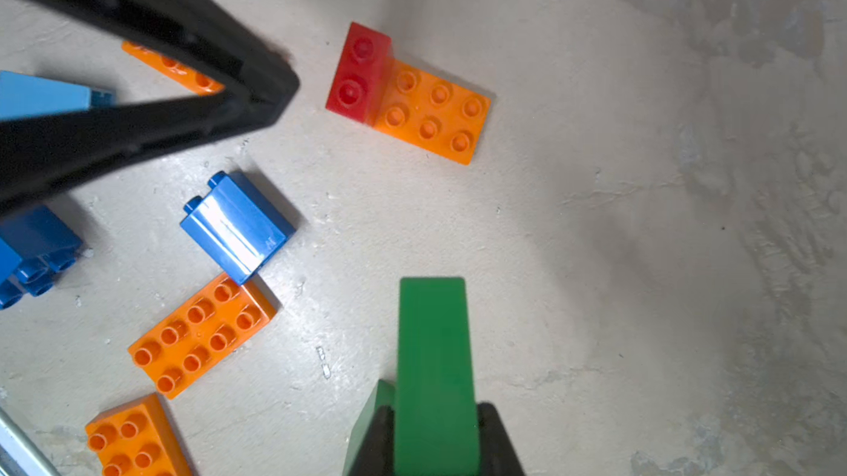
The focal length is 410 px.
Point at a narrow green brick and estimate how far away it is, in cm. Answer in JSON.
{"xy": [438, 436], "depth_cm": 8.0}
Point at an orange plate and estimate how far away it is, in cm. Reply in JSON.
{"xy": [131, 436], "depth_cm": 19.8}
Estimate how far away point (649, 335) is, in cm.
22.3
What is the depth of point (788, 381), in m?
0.23
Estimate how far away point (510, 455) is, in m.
0.08
